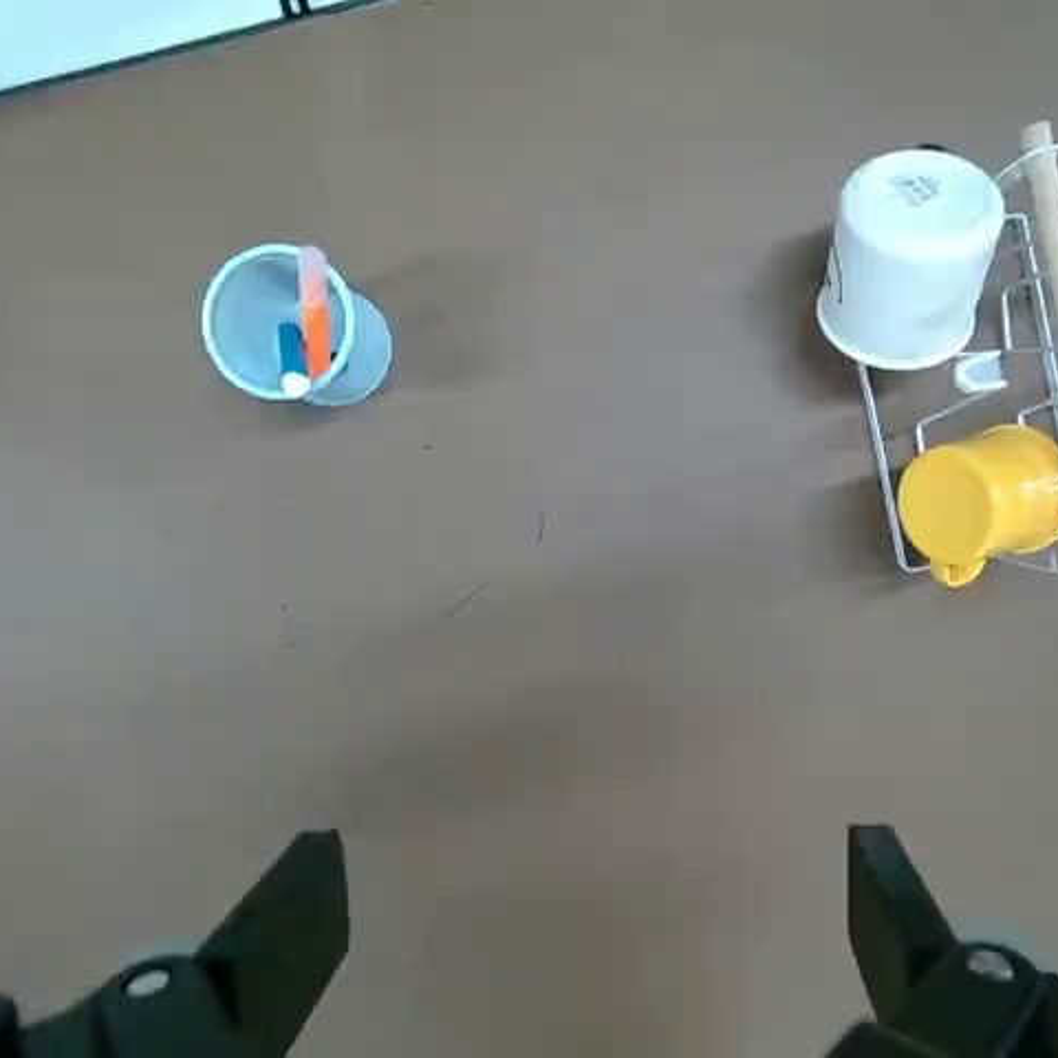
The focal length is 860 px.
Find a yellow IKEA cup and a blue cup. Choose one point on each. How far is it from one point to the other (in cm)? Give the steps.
Yellow IKEA cup: pixel (984, 497), depth ≈ 44.0 cm
Blue cup: pixel (254, 292), depth ≈ 52.6 cm
Offset across the image ≈ 43.7 cm
Depth offset = 52.6 - 44.0 = 8.6 cm
Straight-line distance = sqrt(offset across the image^2 + depth offset^2) = sqrt(43.7^2 + 8.6^2) = 44.5 cm
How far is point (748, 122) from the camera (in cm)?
58.8
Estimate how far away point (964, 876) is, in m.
0.625
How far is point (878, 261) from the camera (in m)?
0.444
